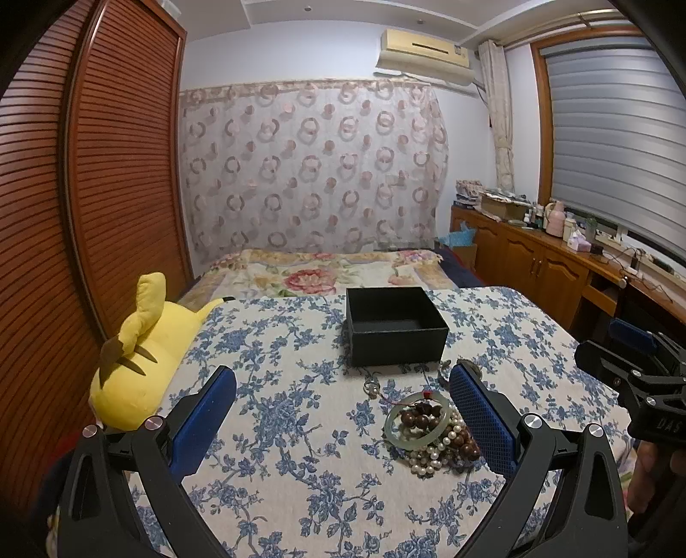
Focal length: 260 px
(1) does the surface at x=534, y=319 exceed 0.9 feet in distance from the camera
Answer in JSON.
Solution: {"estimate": true}
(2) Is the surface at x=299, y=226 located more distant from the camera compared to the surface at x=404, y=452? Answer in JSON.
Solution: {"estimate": true}
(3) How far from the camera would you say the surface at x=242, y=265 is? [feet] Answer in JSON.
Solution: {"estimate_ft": 4}
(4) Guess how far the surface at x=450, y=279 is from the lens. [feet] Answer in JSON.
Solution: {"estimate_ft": 4}
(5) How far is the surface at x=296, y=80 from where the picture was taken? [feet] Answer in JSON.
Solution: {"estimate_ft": 5}
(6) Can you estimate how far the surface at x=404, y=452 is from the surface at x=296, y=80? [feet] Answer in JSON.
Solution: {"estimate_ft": 8}
